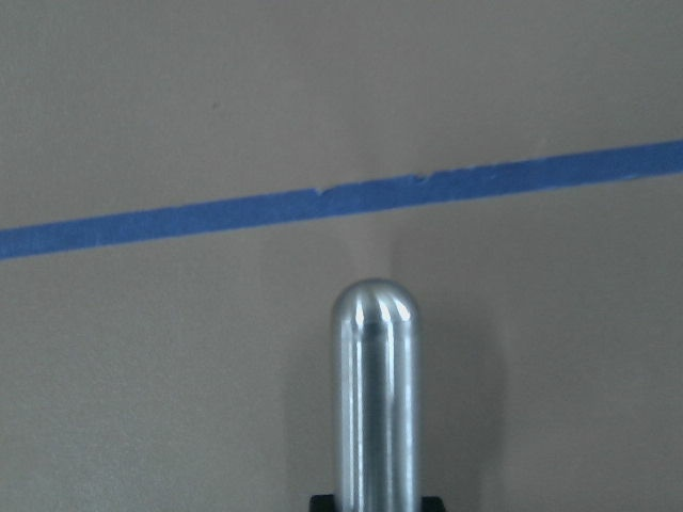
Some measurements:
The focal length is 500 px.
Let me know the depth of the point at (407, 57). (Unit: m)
It's 0.150m away.

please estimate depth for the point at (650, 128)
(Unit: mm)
149mm, roughly.

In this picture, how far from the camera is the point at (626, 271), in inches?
I'd say 6.1in.

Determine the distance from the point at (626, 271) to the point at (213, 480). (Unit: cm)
15.5cm or so.

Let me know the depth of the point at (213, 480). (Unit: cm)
Estimated at 17.6cm.

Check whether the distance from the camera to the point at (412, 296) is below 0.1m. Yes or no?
No

